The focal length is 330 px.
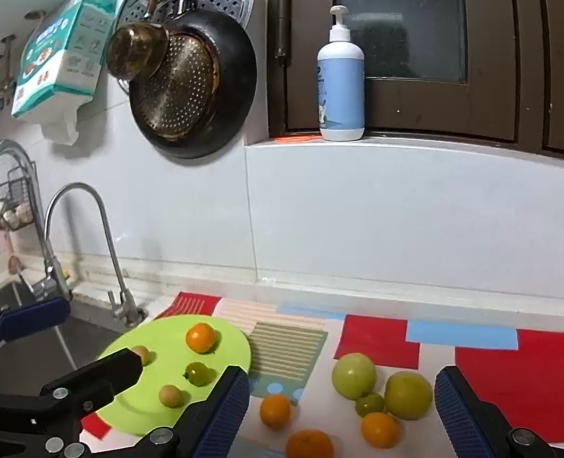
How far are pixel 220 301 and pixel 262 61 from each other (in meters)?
0.373

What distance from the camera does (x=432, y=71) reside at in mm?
388

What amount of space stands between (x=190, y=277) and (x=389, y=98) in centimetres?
42.3

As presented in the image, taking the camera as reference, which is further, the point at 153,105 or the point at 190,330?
the point at 153,105

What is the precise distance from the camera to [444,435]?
237 mm

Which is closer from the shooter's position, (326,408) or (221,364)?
(326,408)

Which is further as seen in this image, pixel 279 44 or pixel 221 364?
pixel 279 44

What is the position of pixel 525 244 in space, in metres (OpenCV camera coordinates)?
(0.308, 0.009, 0.335)

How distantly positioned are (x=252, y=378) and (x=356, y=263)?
0.207 m

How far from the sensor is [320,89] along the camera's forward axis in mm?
398

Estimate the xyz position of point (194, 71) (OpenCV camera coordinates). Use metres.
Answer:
(-0.122, -0.209, 0.389)

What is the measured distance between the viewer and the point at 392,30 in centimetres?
39.2

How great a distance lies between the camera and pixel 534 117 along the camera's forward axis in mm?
337

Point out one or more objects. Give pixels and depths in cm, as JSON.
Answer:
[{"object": "patterned mat", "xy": [523, 373], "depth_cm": 28.0}, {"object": "dark green fruit", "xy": [199, 374], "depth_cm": 33.8}, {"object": "large orange", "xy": [309, 451], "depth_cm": 22.1}, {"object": "small green fruit", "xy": [370, 405], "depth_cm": 27.1}, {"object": "green plate", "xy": [231, 346], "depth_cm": 39.4}]

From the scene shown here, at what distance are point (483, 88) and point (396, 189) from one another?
0.654 feet

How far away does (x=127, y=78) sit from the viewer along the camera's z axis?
0.401 metres

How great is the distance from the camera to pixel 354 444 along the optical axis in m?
0.249

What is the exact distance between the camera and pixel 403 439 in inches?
9.62
